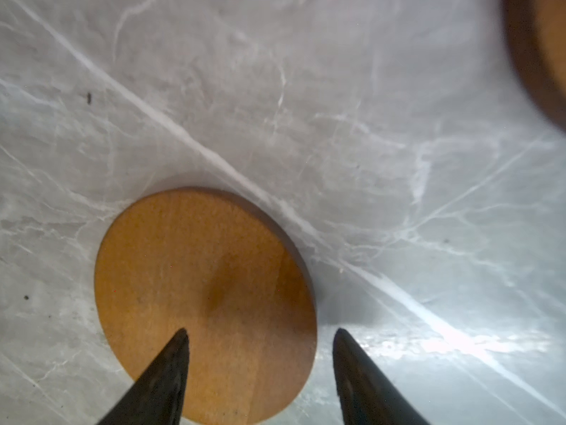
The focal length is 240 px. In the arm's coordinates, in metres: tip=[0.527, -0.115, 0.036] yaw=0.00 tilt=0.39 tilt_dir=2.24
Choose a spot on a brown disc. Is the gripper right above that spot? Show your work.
Brown disc: at (201, 293)
Where the gripper would land: (262, 336)
Error right in the picture ≈ -0.027 m
Error up in the picture ≈ 0.015 m
Picture right, in the arm's axes = (cos(yaw), sin(yaw)) = (cos(0.00), sin(0.00)) = (1.000, 0.000)
Picture up, in the arm's axes = (-sin(yaw), cos(yaw)) = (0.000, 1.000)
Move = error right × picture right + error up × picture up = -0.027 × (1.000, 0.000) + 0.015 × (0.000, 1.000) = (-0.027, 0.015) m
New position = tip + move = (0.527, -0.115) + (-0.027, 0.015) = (0.500, -0.100) m
Distance to move = √((-0.027)² + 0.015²) = 0.031 m
Lined up (within 0.02 m)? 0.031 ≥ 0.02, so no
